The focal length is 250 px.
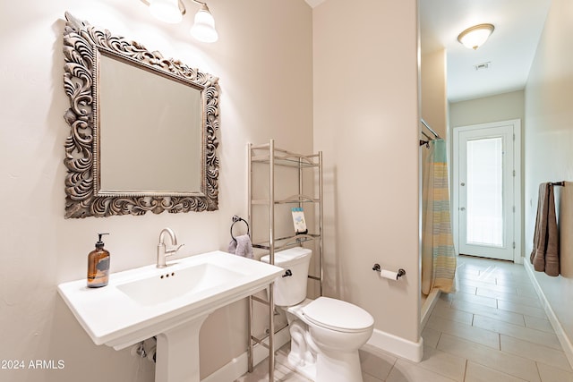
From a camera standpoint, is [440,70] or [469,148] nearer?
[440,70]

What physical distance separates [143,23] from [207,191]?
907 millimetres

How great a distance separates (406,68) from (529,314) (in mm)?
2683

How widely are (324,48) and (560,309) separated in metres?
2.99

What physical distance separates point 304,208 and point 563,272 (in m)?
2.03

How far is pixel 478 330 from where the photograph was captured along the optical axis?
84.8 inches

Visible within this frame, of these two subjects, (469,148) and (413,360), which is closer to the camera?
(413,360)

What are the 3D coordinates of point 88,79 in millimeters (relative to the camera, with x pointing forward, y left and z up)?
(1034, 828, 467)

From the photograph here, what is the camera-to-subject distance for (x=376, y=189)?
6.48ft

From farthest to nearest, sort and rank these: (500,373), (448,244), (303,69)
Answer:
1. (448,244)
2. (303,69)
3. (500,373)

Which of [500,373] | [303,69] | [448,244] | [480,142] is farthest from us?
[480,142]

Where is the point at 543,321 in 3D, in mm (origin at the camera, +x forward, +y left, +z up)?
(2309, -2390, -1218)

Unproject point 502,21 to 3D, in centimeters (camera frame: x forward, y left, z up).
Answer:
(251, -219, 172)

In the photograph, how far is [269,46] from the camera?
1937 mm

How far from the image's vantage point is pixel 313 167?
2.34 meters

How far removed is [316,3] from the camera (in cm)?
232

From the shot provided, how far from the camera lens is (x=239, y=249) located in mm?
1531

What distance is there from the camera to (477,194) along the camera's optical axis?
4500mm

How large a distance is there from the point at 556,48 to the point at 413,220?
2.02 meters

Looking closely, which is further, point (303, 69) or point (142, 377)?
point (303, 69)

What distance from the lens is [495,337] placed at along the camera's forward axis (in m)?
2.05

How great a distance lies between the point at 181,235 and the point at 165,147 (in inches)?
19.3

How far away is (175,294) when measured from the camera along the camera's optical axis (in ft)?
3.83
